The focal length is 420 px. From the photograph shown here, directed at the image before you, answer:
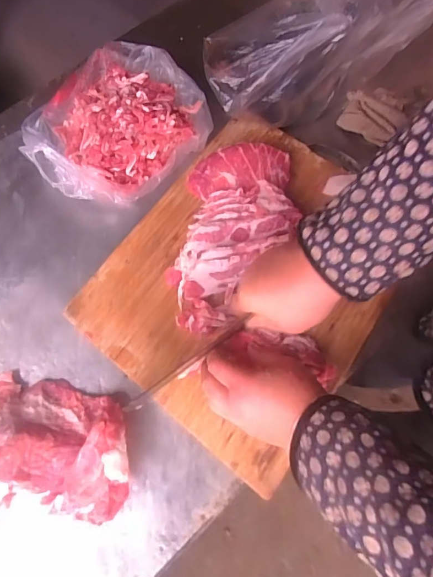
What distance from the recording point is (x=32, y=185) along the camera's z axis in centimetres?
56.0

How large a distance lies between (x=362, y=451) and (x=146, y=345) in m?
0.242

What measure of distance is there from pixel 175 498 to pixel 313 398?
7.94 inches

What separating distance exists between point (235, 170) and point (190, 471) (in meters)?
0.359

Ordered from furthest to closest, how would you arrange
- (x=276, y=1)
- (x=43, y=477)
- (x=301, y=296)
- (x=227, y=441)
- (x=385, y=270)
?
(x=276, y=1) → (x=227, y=441) → (x=43, y=477) → (x=301, y=296) → (x=385, y=270)

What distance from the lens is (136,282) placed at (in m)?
0.537

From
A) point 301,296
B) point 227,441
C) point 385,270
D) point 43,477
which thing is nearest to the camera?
point 385,270

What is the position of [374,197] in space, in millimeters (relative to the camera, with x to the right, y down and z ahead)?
(126, -81, 362)

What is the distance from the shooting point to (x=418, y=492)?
36.2 centimetres

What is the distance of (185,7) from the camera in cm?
63.7

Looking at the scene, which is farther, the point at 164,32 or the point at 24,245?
the point at 164,32

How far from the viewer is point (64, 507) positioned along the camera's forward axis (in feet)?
1.558

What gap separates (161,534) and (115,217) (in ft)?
1.216

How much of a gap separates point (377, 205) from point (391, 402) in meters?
0.980

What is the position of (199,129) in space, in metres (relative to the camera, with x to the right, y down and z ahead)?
(-0.025, -0.230, 0.567)

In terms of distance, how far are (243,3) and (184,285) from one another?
0.508 meters

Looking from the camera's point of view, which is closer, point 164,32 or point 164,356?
point 164,356

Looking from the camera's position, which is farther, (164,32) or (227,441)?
(164,32)

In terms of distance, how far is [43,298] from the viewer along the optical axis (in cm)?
53.9

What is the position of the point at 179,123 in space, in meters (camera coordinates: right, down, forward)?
(-0.052, -0.238, 0.560)

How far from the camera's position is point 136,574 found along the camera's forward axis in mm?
500

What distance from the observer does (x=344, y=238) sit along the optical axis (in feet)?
1.225

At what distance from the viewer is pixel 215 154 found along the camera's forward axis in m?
0.566
